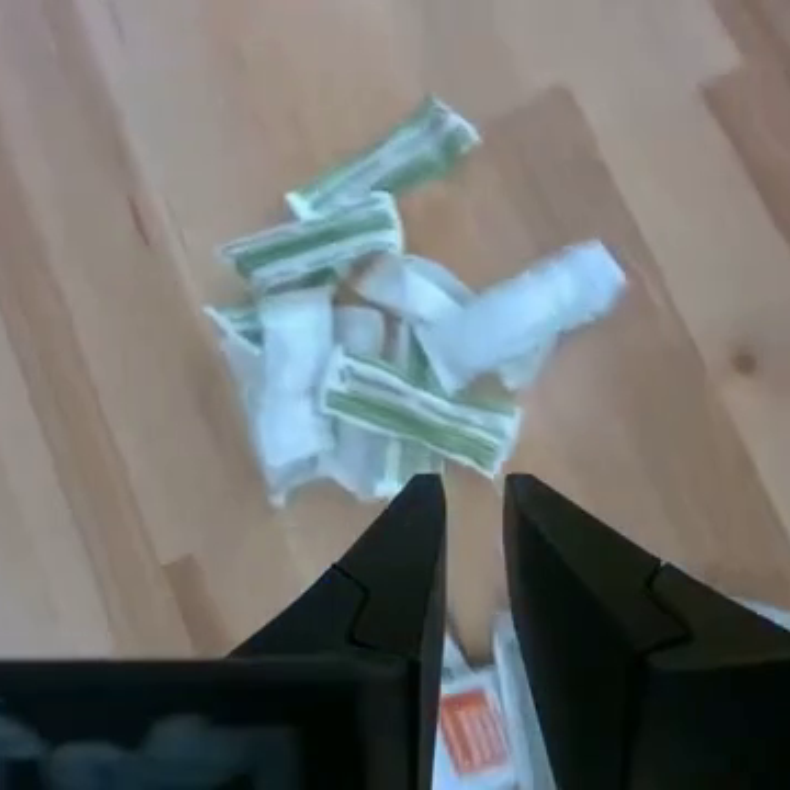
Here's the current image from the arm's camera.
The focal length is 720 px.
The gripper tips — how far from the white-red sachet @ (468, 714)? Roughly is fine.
11 centimetres

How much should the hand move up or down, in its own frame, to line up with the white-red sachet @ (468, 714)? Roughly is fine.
down 10 centimetres

